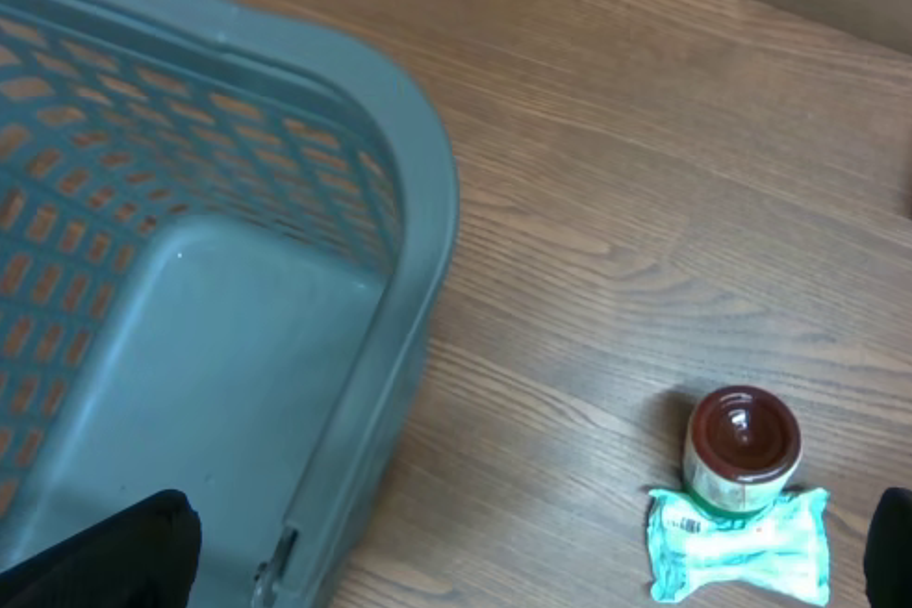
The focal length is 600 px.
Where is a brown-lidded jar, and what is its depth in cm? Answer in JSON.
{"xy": [744, 451], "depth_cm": 36.1}
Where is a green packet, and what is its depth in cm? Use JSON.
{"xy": [764, 549], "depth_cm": 40.9}
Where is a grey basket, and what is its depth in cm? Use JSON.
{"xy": [188, 184], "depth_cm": 40.1}
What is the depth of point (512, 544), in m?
0.440
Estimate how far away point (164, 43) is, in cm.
21.5
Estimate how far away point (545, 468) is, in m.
0.450
